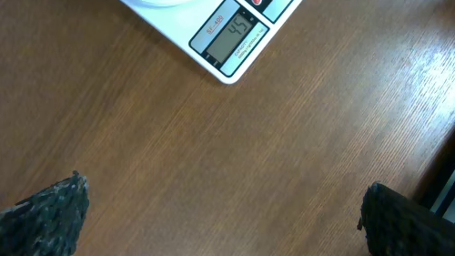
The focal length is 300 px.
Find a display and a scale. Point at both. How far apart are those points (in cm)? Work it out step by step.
Display: pixel (238, 27), depth ≈ 30.4 cm
Scale: pixel (220, 13), depth ≈ 30.2 cm
Difference in the image plane ≈ 2.4 cm
Depth difference = 30.4 - 30.2 = 0.2 cm
Straight-line distance = √(difference in the image plane² + depth difference²) = √(2.4² + 0.2²) = 2.4 cm
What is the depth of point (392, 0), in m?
0.326
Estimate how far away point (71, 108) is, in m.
0.314
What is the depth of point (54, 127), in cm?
31.2
